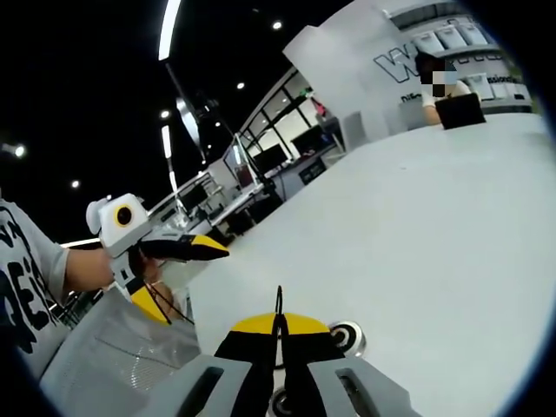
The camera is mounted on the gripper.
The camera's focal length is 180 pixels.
From this vantage point, how far off is point column 357, row 107, in meters? A rough figure will do. Number only.
Answer: 1.9
From this vantage point, how far off is point column 312, row 72, in meters? A rough figure will do. Number only.
Answer: 2.0
From this vantage point, how far off is point column 247, row 123, in meters? A rough figure will do. Number only.
Answer: 4.1
